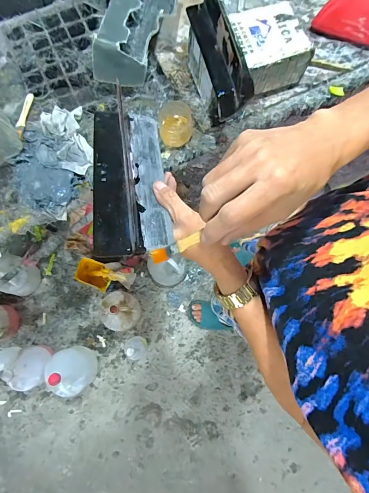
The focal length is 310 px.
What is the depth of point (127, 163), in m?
0.394
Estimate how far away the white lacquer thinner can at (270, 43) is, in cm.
73.4
